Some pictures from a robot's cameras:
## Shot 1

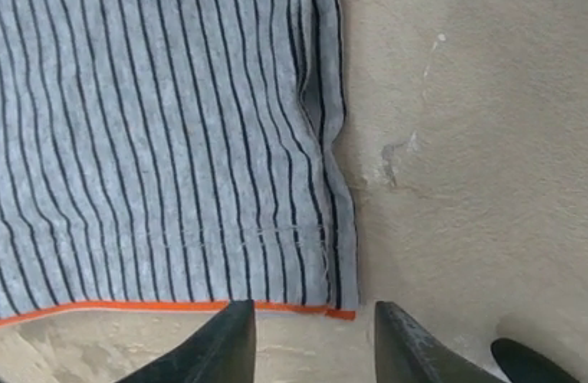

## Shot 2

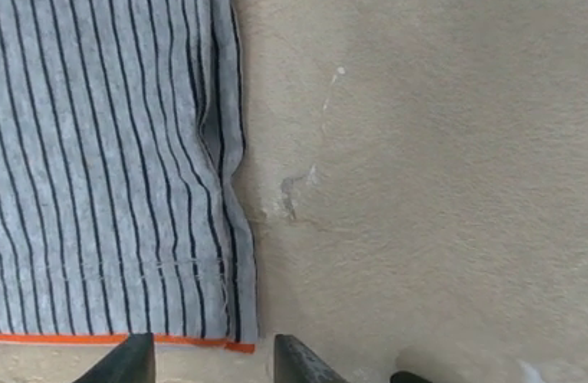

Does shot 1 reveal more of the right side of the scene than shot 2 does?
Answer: No
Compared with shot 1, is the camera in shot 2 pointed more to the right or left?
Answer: Right
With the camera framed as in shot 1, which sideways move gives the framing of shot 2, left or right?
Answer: Right
